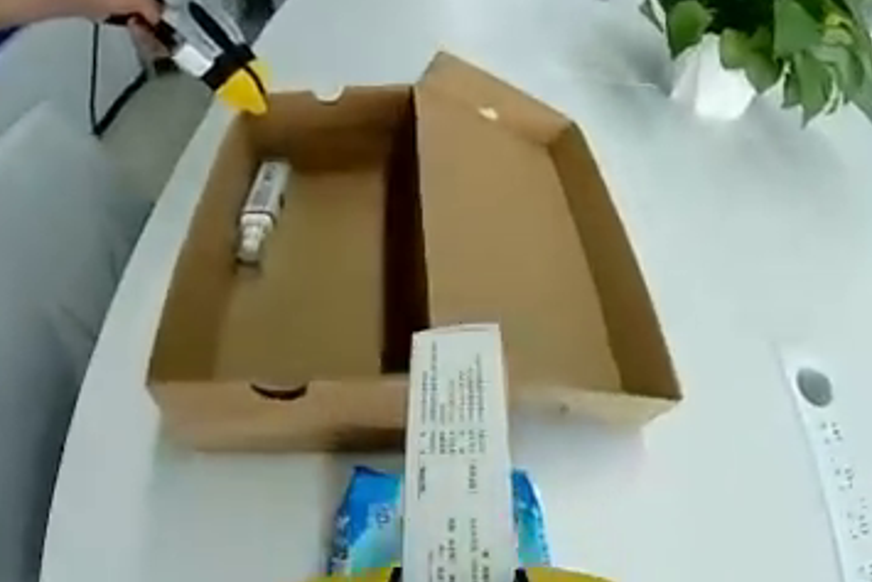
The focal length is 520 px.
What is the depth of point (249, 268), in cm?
39.0
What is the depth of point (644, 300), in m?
0.343
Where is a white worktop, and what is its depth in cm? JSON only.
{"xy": [829, 330], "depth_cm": 40.8}
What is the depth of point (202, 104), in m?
1.959
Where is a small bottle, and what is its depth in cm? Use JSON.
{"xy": [261, 209], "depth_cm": 39.1}
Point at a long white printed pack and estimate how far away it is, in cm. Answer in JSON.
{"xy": [458, 502], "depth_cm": 12.6}
